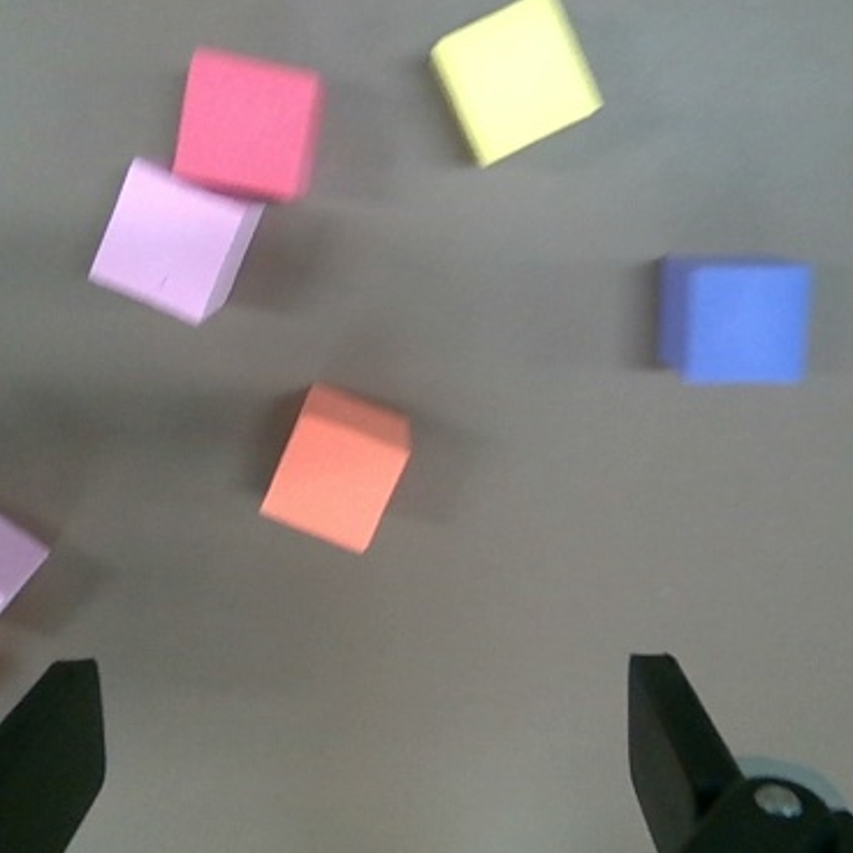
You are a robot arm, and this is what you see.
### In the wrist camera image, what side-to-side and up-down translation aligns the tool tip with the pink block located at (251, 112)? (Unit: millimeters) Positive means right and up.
(-70, +140)

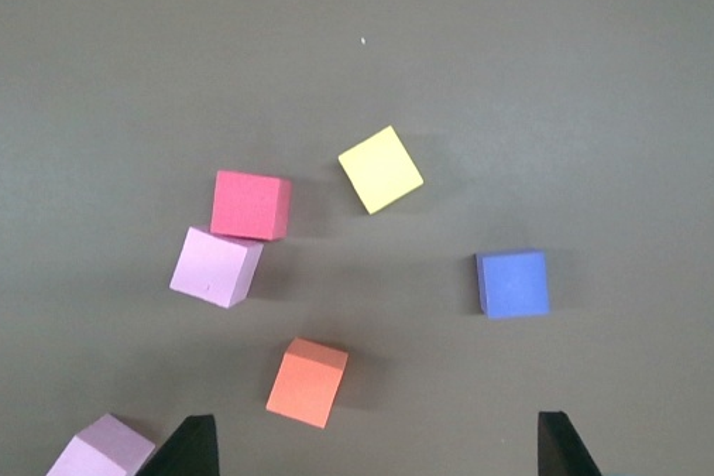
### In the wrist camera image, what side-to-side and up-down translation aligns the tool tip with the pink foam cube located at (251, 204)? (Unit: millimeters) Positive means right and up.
(-139, +37)

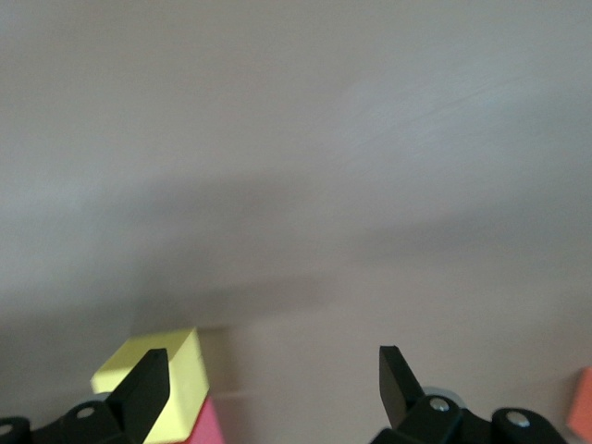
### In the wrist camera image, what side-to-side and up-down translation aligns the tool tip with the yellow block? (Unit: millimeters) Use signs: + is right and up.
(-81, -101)

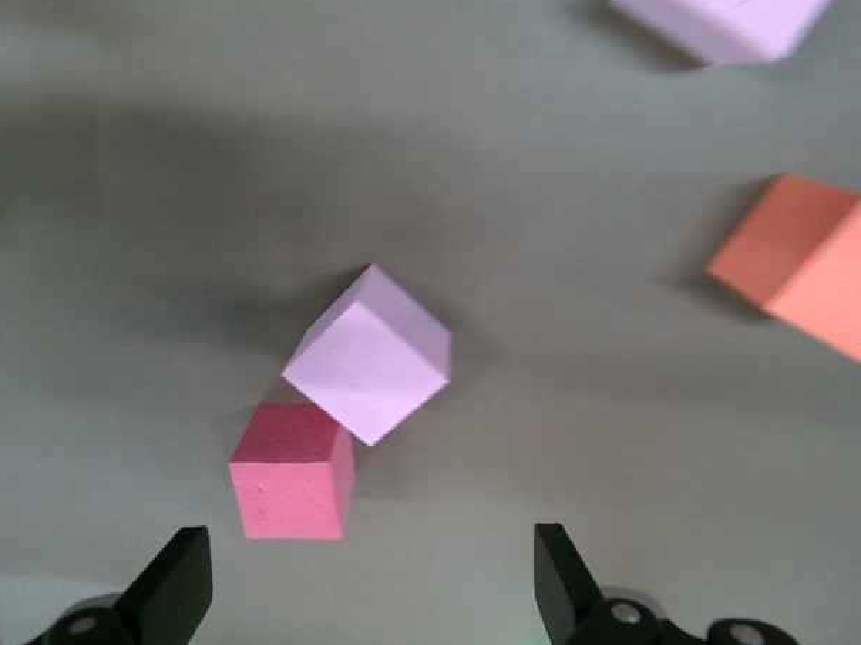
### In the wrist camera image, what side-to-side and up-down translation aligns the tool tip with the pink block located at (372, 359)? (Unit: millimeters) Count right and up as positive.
(-7, +34)

